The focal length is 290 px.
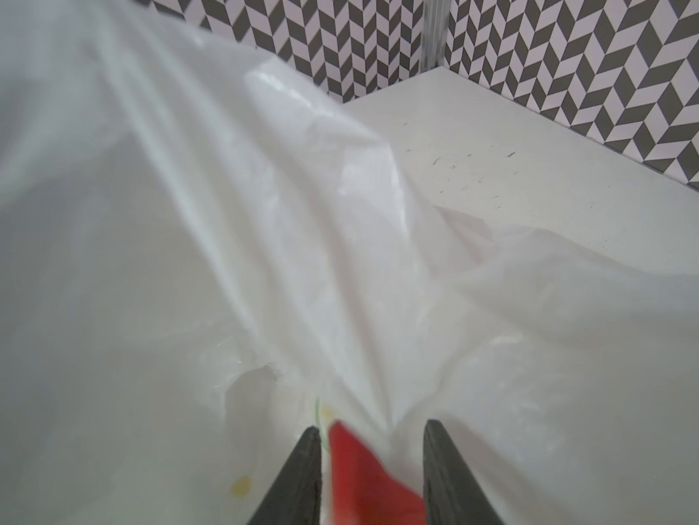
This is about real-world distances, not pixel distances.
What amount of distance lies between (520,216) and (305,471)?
308 millimetres

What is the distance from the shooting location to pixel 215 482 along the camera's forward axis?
183mm

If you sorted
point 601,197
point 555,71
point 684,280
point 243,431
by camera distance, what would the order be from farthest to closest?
point 555,71, point 601,197, point 684,280, point 243,431

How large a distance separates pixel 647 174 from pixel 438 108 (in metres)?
0.259

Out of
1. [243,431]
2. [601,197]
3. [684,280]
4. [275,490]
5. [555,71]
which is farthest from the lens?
[555,71]

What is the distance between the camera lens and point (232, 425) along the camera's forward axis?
200 mm

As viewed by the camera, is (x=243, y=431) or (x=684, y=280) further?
(x=684, y=280)

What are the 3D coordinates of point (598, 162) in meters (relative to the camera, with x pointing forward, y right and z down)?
(0.342, 0.291, -0.109)

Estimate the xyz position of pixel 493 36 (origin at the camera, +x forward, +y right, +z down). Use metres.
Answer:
(0.428, 0.208, -0.306)

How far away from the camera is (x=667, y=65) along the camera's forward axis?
0.293m

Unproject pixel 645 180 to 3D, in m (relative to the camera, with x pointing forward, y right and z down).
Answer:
(0.319, 0.324, -0.085)

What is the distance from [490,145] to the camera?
0.375 meters

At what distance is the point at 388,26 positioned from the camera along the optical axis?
0.487 meters

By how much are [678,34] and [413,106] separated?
0.895ft

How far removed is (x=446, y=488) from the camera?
66 millimetres

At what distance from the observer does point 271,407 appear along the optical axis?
202mm

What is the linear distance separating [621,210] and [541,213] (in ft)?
0.262

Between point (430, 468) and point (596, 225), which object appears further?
point (596, 225)

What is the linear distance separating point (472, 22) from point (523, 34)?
0.088 metres

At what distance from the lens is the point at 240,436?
0.196m

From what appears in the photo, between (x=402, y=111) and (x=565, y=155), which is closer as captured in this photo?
(x=565, y=155)

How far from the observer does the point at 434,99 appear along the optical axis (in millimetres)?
453
